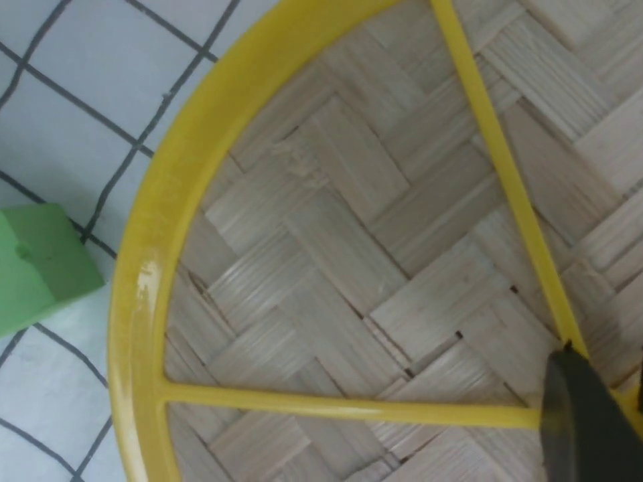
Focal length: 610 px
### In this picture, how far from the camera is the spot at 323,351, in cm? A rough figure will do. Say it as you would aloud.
fifteen centimetres

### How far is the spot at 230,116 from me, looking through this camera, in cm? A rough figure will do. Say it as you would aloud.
fifteen centimetres

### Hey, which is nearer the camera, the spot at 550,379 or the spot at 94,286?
the spot at 550,379

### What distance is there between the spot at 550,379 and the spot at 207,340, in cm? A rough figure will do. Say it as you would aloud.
nine centimetres

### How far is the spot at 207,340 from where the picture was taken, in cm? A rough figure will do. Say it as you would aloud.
sixteen centimetres

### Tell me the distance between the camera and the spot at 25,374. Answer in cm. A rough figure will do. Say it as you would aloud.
twenty-four centimetres

